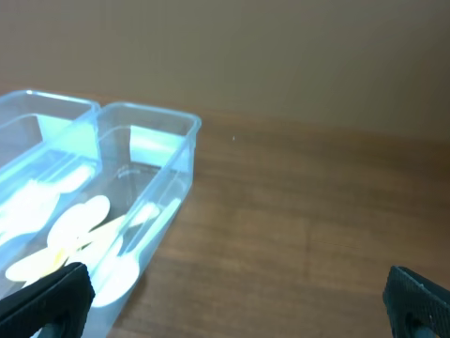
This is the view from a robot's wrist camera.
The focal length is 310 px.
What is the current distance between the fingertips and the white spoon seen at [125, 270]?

23.6 cm

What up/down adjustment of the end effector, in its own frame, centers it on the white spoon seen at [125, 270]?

down 14.1 cm

